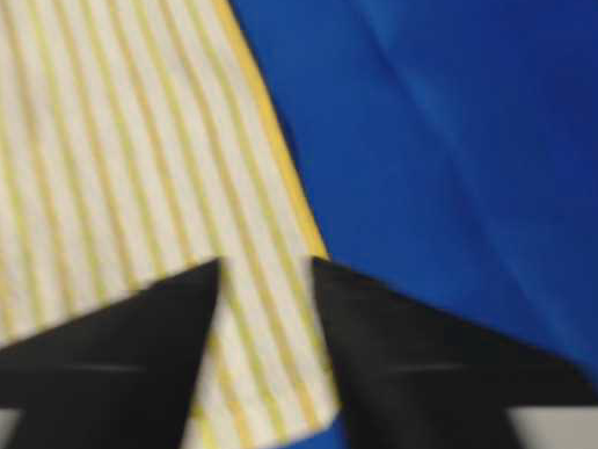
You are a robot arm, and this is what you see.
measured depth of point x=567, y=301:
32.2cm
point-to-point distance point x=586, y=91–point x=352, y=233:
14.8cm
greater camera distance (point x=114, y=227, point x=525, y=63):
point x=525, y=63
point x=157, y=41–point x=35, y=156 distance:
8.7cm
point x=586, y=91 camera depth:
38.6cm
